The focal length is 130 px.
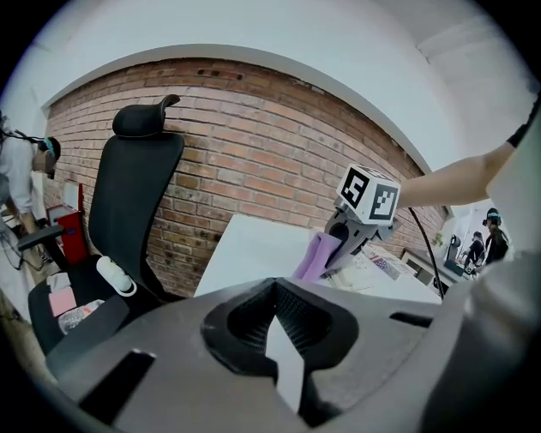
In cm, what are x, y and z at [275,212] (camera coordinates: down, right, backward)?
(-2.0, 2.4, -61.3)

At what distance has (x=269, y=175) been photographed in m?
0.560

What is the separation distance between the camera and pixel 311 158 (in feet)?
1.840

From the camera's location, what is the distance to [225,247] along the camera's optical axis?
1.028 feet

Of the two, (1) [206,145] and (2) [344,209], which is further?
(1) [206,145]

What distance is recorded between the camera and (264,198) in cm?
58.7

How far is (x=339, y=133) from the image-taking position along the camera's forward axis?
539 millimetres

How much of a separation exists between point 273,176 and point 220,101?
0.416 m

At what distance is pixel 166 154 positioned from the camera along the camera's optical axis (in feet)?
0.945

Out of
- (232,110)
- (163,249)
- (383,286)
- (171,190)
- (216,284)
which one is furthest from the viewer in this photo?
(163,249)

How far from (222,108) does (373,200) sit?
2.100 feet

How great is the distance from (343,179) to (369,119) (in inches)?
28.85

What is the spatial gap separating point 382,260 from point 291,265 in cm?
40.9

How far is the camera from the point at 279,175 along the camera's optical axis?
0.565 metres

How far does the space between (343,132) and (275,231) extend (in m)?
0.603

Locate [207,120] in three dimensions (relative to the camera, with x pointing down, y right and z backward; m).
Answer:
(-0.415, -0.276, -0.452)

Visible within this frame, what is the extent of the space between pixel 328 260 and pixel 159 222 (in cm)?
75.4

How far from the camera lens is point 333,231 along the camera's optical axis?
257mm

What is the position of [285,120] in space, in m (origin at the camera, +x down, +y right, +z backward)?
(-0.429, 0.068, -0.496)

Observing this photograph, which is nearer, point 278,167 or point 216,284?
point 216,284

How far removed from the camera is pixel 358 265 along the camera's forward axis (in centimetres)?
31.1

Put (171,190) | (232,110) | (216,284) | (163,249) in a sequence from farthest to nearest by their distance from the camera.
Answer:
(163,249), (171,190), (232,110), (216,284)

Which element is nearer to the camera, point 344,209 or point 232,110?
point 344,209
